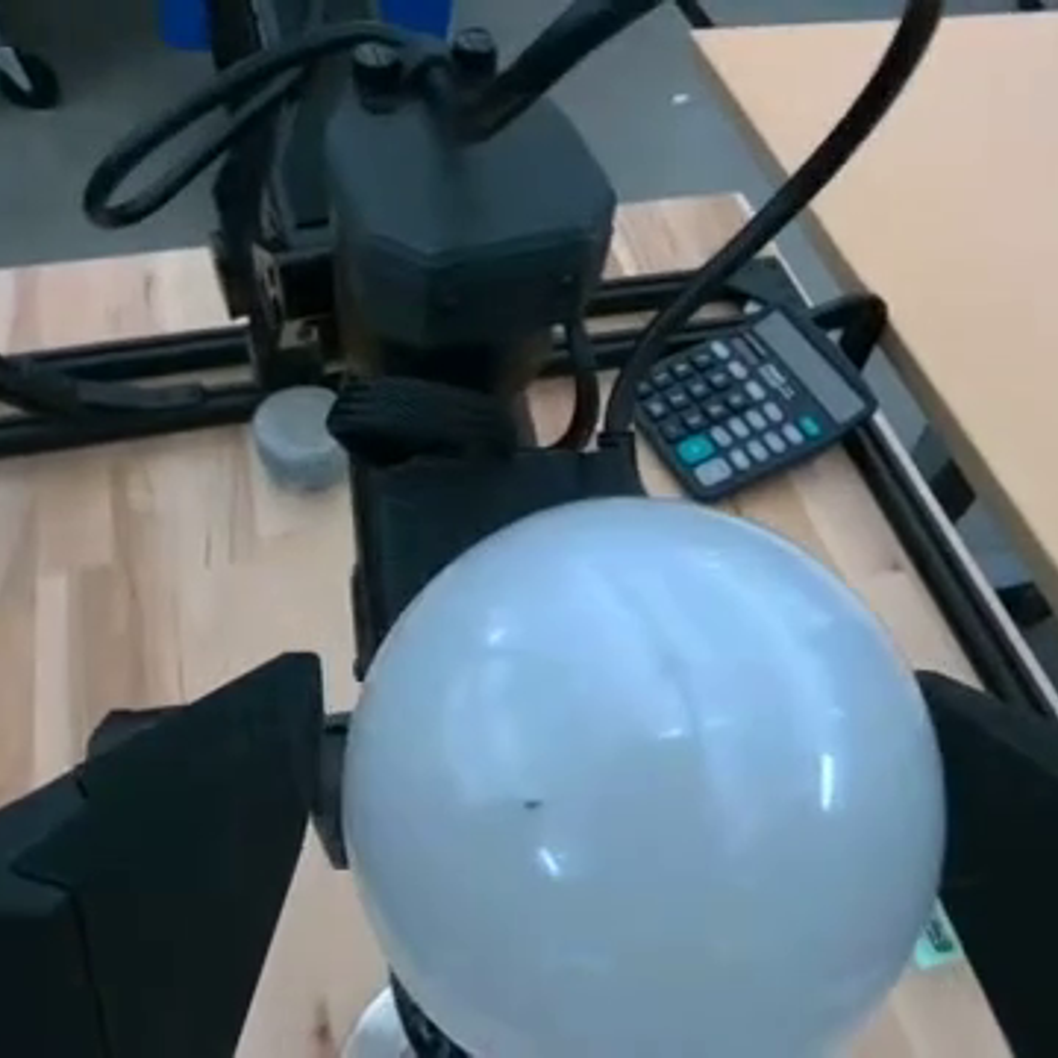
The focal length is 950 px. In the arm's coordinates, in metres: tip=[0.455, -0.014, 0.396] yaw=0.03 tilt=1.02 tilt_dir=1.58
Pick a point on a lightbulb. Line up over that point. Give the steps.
Lightbulb: at (639, 771)
Going straight down, the gripper lands at: (614, 694)
Error right in the picture ≈ -0.001 m
Error up in the picture ≈ -0.017 m
Picture right, in the arm's axes = (cos(yaw), sin(yaw)) = (cos(0.03), sin(0.03)) = (1.000, 0.030)
Picture up, in the arm's axes = (-sin(yaw), cos(yaw)) = (-0.030, 1.000)
Move = error right · picture right + error up · picture up = -0.001 · (1.000, 0.030) + (-0.017) · (-0.030, 1.000) = (0.000, -0.017) m
New position = tip + move = (0.455, -0.014) + (0.000, -0.017) = (0.455, -0.031) m
Length of the move = √(0.000² + (-0.017)²) = 0.017 m
Lined up before the move (within 0.02 m)? 0.017 < 0.02, so yes
